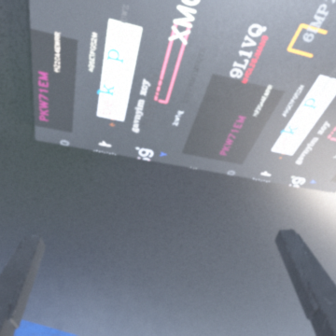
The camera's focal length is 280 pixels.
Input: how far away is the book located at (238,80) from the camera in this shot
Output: 16.9 cm, roughly.
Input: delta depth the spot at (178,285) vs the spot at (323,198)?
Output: 10.1 cm more distance.
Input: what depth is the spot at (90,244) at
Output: I'd estimate 29.3 cm.
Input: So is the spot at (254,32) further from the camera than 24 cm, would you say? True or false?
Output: false
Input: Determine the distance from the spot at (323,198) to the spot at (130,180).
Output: Straight line: 17.9 cm.
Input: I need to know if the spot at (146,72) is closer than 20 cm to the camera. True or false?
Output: true
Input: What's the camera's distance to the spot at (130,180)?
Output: I'd estimate 23.5 cm.
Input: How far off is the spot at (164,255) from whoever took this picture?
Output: It's 31.4 cm away.
